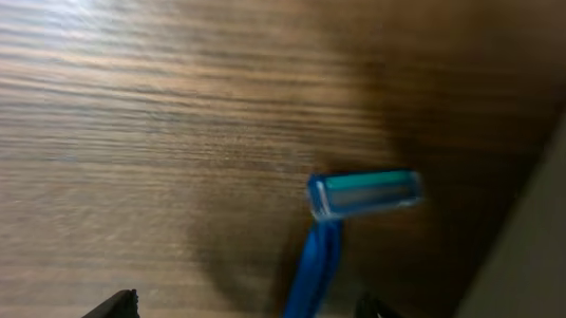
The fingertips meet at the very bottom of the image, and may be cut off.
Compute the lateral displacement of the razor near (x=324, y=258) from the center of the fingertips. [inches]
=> 1.2 in right
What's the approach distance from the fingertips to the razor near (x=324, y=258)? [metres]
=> 0.032 m
